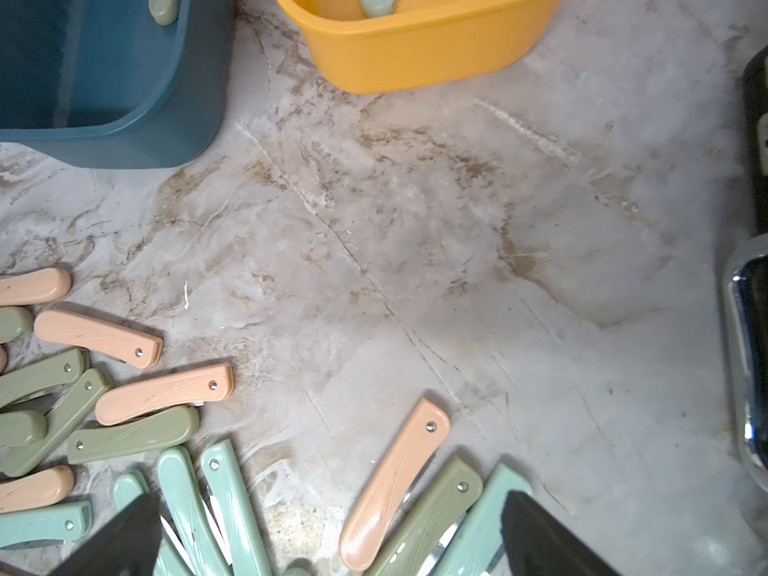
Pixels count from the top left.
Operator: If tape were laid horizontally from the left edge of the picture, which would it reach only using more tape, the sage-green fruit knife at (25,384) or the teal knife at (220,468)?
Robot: the teal knife
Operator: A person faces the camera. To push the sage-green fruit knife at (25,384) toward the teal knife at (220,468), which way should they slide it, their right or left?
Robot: left
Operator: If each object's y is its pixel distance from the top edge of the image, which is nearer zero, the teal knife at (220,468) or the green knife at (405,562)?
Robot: the teal knife
